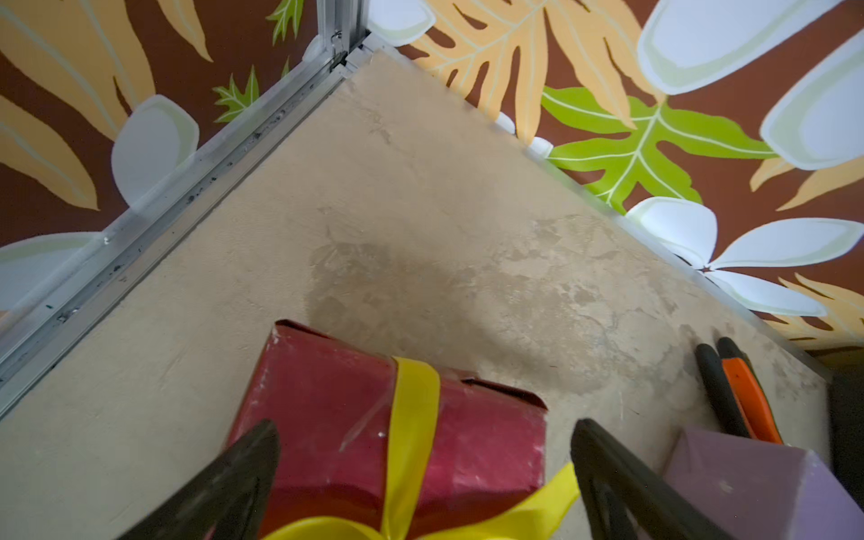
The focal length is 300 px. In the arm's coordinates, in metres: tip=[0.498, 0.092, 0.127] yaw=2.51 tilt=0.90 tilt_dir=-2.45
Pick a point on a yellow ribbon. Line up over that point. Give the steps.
Yellow ribbon: pixel (532, 520)
Going straight down, the gripper lands at: (407, 430)
Offset right in the picture ≈ 0.054 m
Offset up in the picture ≈ -0.033 m
Picture right, in the arm's axes = (cos(yaw), sin(yaw)) = (cos(2.51), sin(2.51)) = (-0.807, 0.590)
Picture up, in the arm's axes = (-sin(yaw), cos(yaw)) = (-0.590, -0.807)
Move = offset right × picture right + offset up × picture up = 0.054 × (-0.807, 0.590) + (-0.033) × (-0.590, -0.807) = (-0.024, 0.058) m
Target = tip + move = (0.498, 0.092) + (-0.024, 0.058) = (0.474, 0.150) m
Length of the move = √((-0.024)² + 0.058²) = 0.063 m
Lined up before moving (within 0.02 m)? 0.063 ≥ 0.02, so no
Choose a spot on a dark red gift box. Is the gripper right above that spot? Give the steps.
Dark red gift box: pixel (319, 387)
Going straight down, the gripper lands at: (407, 430)
Offset right in the picture ≈ -0.036 m
Offset up in the picture ≈ 0.016 m
Picture right, in the arm's axes = (cos(yaw), sin(yaw)) = (cos(2.51), sin(2.51)) = (-0.807, 0.590)
Picture up, in the arm's axes = (-sin(yaw), cos(yaw)) = (-0.590, -0.807)
Move = offset right × picture right + offset up × picture up = -0.036 × (-0.807, 0.590) + 0.016 × (-0.590, -0.807) = (0.020, -0.034) m
Target = tip + move = (0.498, 0.092) + (0.020, -0.034) = (0.518, 0.058) m
Length of the move = √(0.020² + (-0.034)²) = 0.039 m
Lined up (within 0.02 m)? 0.039 ≥ 0.02, so no
